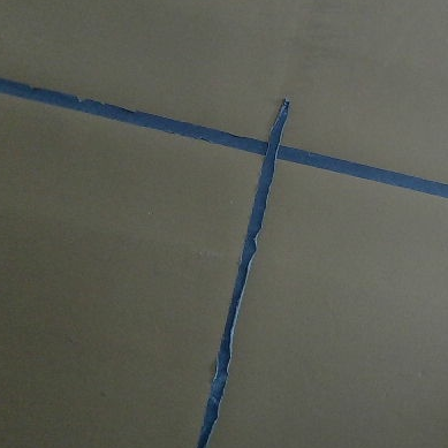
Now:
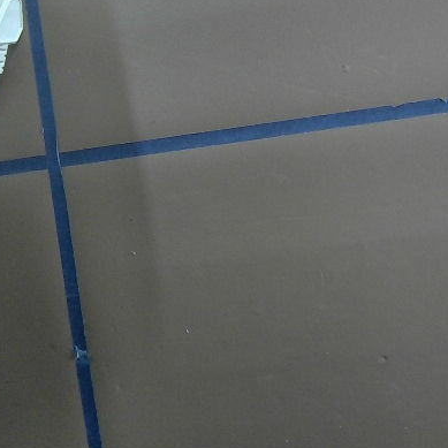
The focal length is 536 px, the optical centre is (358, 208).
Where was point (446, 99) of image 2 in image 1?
[81, 99]
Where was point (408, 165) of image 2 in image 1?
[23, 144]
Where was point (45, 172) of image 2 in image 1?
out of view
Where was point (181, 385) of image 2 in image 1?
out of view
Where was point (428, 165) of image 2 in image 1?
[42, 151]
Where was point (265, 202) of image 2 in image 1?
out of view
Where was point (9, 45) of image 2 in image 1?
out of view
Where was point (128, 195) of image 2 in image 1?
out of view
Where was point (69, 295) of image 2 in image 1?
out of view
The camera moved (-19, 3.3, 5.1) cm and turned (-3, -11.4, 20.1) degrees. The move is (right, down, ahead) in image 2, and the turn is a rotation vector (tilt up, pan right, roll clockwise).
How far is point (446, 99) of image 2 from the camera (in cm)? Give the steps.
Same point in image 1: (81, 99)
Lens distortion: small
Without the rotation = (81, 99) rotated by (3, 11.4, -20.1) degrees = (179, 157)
Disparity in x = 179 - 446 = -267 px
Pixels from centre = 179 - 358 = -179 px
Depth = (focal length * move right - pixels from centre * move ahead) / disparity = (536 * (-19) - (-179) * 5.1) / (-267) = (-10184 - (-912.9)) / (-267) = -9271.1 / (-267) = 34.7 cm
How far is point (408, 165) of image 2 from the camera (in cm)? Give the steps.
Same point in image 1: (23, 144)
Lens distortion: small
Without the rotation = (23, 144) rotated by (3, 11.4, -20.1) degrees = (148, 214)
Disparity in x = 148 - 408 = -260 px
Pixels from centre = 148 - 358 = -210 px
Depth = (focal length * move right - pixels from centre * move ahead) / disparity = (536 * (-19) - (-210) * 5.1) / (-260) = (-10184 - (-1071)) / (-260) = -9113 / (-260) = 35.0 cm
